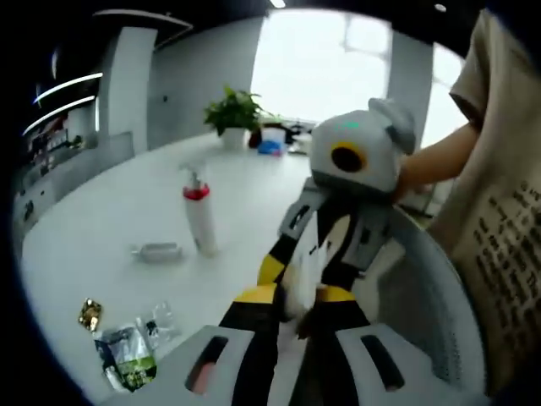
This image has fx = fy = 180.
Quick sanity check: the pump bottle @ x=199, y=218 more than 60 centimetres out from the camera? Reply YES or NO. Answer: NO.
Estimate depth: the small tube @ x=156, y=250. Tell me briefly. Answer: Approximately 25 centimetres.
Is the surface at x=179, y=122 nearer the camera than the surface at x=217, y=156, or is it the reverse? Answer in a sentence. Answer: Pretty sure it's the surface at x=217, y=156.
